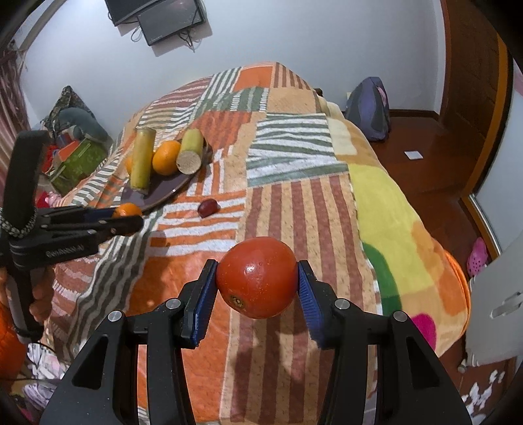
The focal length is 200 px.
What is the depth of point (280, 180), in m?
0.25
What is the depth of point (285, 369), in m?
0.13
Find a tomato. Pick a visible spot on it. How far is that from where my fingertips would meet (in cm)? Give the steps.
Where the fingertips would meet: at (257, 272), depth ~ 12.9 cm
Tomato: at (257, 275), depth ~ 9.4 cm
Ahead = object depth - fingertip depth = 9.4 - 12.9 = -3.5 cm
Right of the fingertips ~ 0.0 cm
Down from the fingertips ~ -0.9 cm
Total distance = sqrt(ahead**2 + right**2 + down**2) = sqrt((-3.5)**2 + 0.0**2 + (-0.9)**2) = 3.6 cm
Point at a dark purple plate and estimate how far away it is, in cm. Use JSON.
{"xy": [164, 188], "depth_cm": 31.4}
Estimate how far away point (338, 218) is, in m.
0.19
